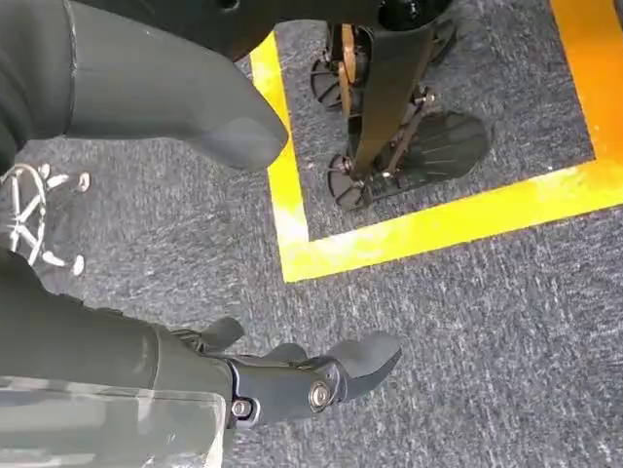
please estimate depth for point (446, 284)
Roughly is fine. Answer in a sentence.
That's 25 in.
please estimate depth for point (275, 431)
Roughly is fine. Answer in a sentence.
That's 28 in.
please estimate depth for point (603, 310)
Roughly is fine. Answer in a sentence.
That's 21 in.
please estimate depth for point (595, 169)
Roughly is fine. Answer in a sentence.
That's 22 in.
